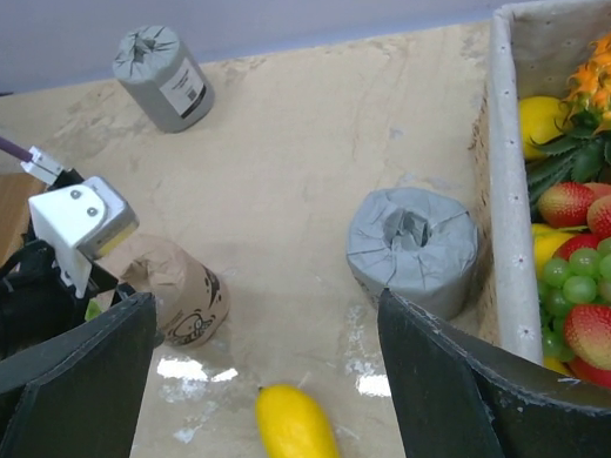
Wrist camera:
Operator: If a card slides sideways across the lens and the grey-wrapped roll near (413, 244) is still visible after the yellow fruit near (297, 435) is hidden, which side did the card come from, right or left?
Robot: left
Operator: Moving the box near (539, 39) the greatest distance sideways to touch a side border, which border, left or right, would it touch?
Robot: left
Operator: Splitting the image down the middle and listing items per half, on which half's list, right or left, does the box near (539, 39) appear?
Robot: right
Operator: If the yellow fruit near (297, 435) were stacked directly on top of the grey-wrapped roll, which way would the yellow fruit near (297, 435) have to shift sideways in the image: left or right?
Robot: right
